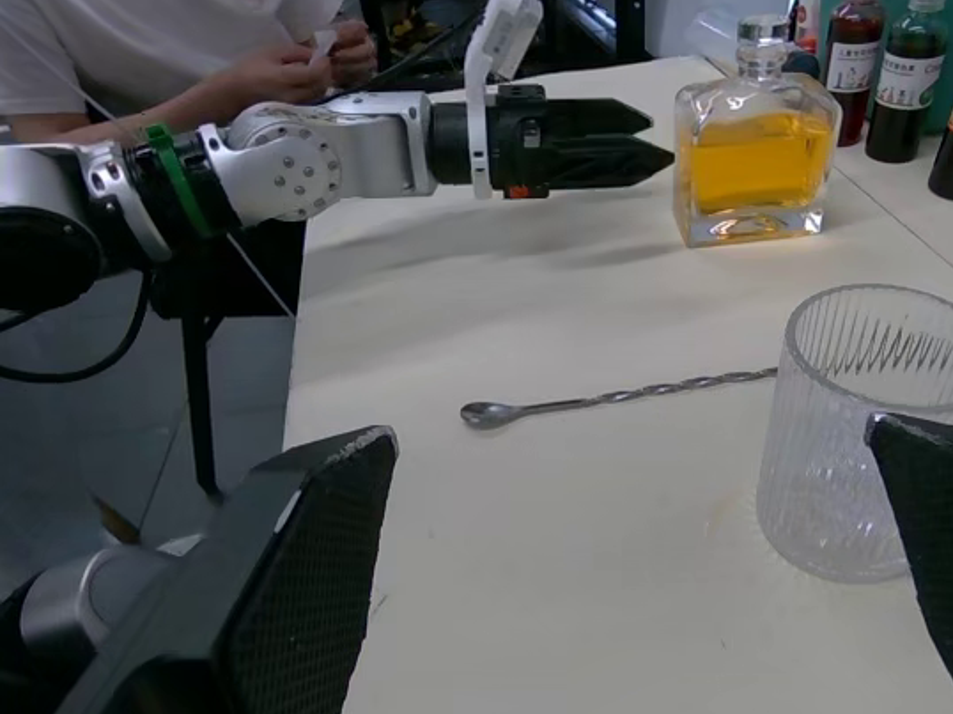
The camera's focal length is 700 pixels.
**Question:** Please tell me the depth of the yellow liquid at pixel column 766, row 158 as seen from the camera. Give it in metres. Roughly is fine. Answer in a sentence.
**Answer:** The yellow liquid at pixel column 766, row 158 appears at a camera distance of 0.41 metres.

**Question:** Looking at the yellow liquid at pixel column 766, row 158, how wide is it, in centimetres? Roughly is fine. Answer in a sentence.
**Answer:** To grasp the yellow liquid at pixel column 766, row 158, the gripper must open about 5 centimetres.

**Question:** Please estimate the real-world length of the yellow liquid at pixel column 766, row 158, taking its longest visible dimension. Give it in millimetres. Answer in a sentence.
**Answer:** At its longest, the yellow liquid at pixel column 766, row 158 measures roughly 85 millimetres.

